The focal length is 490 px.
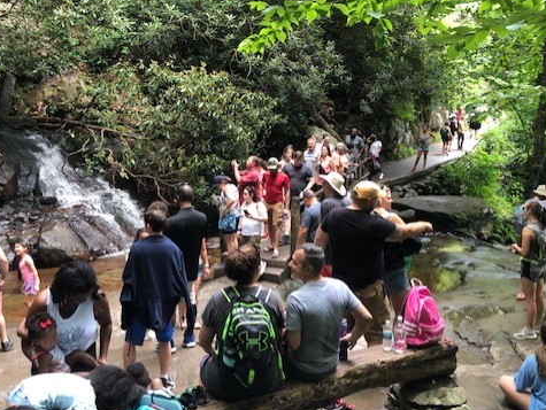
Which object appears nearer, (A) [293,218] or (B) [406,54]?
(A) [293,218]

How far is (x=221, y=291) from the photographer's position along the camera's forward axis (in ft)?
12.1

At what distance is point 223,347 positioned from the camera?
139 inches

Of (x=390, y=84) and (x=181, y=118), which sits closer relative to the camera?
(x=181, y=118)

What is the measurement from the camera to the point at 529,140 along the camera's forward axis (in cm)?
1552

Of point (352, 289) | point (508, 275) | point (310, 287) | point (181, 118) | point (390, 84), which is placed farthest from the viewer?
point (390, 84)

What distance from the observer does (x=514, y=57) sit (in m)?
5.52

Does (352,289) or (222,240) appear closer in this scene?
(352,289)

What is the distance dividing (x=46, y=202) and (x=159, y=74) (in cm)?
432

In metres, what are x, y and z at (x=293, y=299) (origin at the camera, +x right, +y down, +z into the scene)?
(0.16, 0.73, 3.83)

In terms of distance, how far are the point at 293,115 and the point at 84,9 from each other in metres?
7.01

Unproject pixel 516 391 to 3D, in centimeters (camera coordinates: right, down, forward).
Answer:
(241, 184, 489)

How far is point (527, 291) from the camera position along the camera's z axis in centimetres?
632

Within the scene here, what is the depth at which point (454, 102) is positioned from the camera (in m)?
23.8

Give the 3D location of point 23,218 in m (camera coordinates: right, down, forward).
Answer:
(-5.65, 0.31, 11.30)

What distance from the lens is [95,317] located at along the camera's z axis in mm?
4117

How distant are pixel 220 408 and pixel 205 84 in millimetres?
10120

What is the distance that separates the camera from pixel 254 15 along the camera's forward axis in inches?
617

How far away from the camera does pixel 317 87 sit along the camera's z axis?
16117 millimetres

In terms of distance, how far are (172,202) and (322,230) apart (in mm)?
8519

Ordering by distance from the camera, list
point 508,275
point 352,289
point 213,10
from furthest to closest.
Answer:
1. point 213,10
2. point 508,275
3. point 352,289

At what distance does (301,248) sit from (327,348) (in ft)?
2.78

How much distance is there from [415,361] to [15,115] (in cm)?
1323
